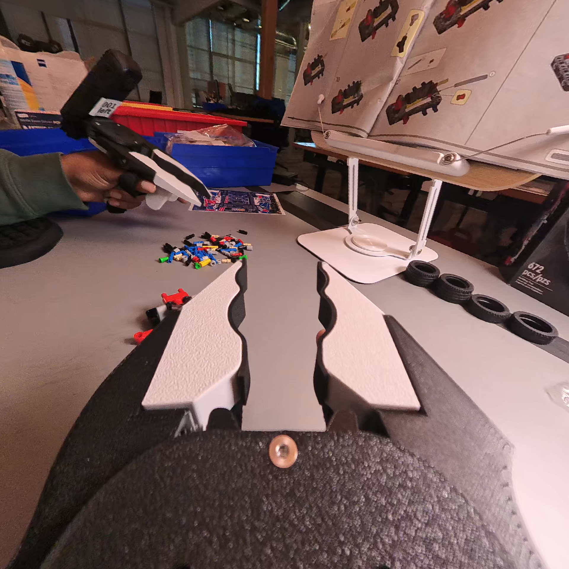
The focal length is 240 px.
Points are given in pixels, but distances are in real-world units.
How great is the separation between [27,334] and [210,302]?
0.752 feet

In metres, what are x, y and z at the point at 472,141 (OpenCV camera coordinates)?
(0.187, -0.142, 0.238)

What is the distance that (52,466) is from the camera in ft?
0.450

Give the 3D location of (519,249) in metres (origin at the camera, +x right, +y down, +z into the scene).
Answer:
(0.375, -0.056, 0.381)

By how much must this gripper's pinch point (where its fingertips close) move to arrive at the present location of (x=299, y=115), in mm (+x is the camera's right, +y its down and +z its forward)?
(29, -303, 296)

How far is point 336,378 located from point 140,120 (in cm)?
88.8

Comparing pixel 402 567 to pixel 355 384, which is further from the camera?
pixel 355 384

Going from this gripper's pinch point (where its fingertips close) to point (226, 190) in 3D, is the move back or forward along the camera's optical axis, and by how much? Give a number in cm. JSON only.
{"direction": "forward", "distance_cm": 47.8}

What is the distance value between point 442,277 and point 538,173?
5.65 inches

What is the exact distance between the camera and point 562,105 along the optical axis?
201 mm

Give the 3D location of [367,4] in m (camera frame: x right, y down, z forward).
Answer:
(0.116, -0.388, 0.331)

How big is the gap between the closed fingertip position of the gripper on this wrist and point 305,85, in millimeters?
464

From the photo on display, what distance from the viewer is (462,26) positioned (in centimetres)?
24.7

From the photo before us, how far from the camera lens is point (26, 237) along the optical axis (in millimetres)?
305

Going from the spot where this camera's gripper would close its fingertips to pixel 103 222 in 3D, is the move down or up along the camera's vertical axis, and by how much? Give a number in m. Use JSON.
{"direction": "up", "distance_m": 0.090}

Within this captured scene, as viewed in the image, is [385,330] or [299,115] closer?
[385,330]

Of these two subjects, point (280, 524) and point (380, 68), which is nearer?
point (280, 524)

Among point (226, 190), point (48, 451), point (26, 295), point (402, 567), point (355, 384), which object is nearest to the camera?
point (402, 567)

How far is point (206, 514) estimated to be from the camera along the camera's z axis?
0.041 metres

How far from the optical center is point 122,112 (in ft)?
2.083

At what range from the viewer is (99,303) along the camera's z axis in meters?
0.251

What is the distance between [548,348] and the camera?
0.268 meters

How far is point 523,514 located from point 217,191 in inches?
26.88

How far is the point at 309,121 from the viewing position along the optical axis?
16.59 inches

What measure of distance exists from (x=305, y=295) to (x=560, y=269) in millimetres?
351

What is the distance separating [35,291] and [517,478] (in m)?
0.449

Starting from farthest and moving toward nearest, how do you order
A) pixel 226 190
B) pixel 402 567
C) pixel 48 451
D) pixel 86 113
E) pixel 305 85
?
pixel 226 190 > pixel 305 85 > pixel 86 113 > pixel 48 451 > pixel 402 567
